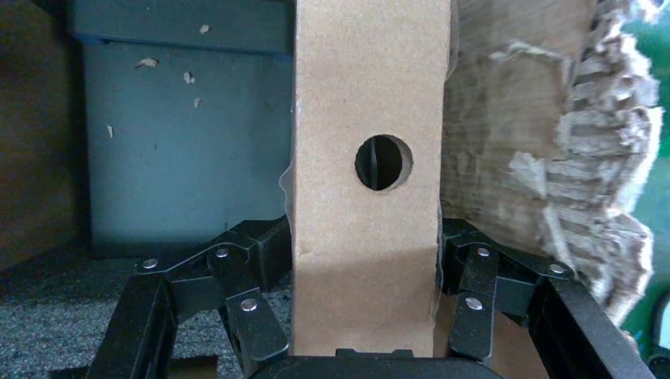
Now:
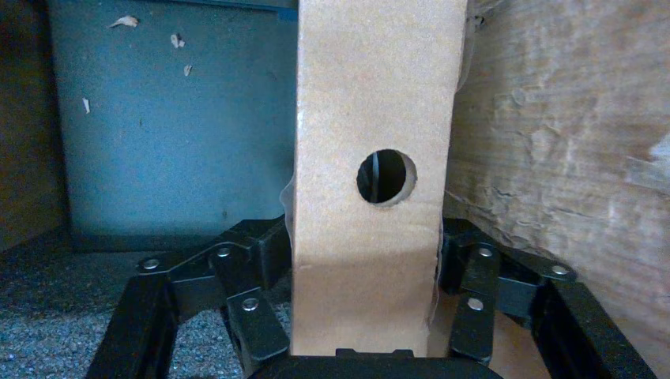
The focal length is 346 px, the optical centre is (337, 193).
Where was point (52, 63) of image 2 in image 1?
[84, 96]
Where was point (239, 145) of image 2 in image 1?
[239, 165]
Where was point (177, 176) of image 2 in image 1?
[185, 191]
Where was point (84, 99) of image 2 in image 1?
[109, 126]
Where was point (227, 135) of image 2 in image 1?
[229, 156]
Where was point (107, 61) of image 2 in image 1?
[129, 95]
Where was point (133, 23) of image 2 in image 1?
[153, 64]
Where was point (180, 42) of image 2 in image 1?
[191, 79]
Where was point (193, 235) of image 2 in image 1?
[198, 243]
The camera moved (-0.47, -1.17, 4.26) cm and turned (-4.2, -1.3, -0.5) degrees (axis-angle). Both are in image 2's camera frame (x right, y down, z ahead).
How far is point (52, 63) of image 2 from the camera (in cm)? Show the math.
Same point in image 1: (84, 96)
Lens distortion: small
With the camera's turn undone = (84, 96) rotated by (4.2, 1.3, 0.5) degrees = (91, 68)
Parallax in x = 91 - 52 = 39 px
Pixels from centre = 91 - 337 = -246 px
Depth = (focal length × move right - pixels from centre × move ahead) / parallax = (346 × (-0.47) - (-246) × 4.26) / 39 = (-162.62 - (-1047.96)) / 39 = 885.34 / 39 = 22.7 cm
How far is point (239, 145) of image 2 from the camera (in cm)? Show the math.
Same point in image 1: (239, 165)
Lens distortion: small
With the camera's turn undone = (239, 165) rotated by (4.2, 1.3, 0.5) degrees = (247, 139)
Parallax in x = 247 - 239 = 8 px, too small to triangulate
Depth ≈ 26.5 cm
